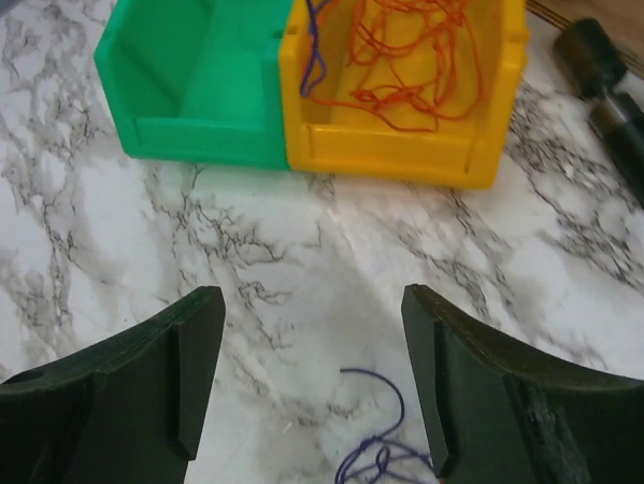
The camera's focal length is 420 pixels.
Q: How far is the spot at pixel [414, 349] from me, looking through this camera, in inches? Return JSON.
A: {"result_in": 5.4}
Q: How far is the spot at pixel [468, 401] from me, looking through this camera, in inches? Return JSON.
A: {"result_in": 3.2}
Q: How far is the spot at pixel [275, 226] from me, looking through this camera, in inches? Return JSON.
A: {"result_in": 11.1}
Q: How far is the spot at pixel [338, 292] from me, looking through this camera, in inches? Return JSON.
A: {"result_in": 10.2}
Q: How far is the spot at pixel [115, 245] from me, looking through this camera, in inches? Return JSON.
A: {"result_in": 12.1}
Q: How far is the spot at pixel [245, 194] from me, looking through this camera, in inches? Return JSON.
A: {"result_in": 11.6}
